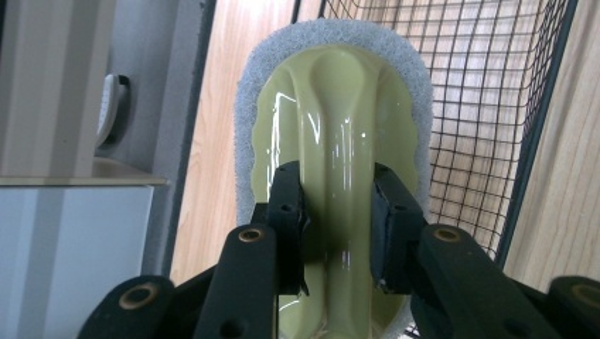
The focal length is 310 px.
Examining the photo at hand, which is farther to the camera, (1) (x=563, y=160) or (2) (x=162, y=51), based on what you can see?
(2) (x=162, y=51)

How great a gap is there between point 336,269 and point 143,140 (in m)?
1.65

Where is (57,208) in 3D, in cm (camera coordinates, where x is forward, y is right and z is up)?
(107.5, -85.5, -14.0)

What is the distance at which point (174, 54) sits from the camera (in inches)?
55.92

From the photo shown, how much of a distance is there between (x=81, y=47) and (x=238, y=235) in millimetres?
1329

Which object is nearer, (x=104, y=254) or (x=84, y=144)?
(x=84, y=144)

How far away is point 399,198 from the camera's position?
0.08m

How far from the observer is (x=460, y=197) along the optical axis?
0.24m

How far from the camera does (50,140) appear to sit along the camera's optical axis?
1042 millimetres

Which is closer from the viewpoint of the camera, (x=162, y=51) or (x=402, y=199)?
(x=402, y=199)

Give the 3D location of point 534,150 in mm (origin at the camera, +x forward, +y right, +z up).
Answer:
(146, 114, 9)

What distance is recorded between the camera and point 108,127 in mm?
1577

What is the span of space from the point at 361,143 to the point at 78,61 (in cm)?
131.8

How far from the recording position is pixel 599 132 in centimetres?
19.6

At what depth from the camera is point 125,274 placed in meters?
1.33

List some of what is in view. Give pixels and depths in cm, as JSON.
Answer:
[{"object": "pale yellow-green scrubber", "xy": [333, 141], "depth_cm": 8.7}, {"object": "bench", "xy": [565, 175], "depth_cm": 20.4}]

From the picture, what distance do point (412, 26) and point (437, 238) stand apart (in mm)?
249

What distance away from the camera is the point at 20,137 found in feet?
3.20
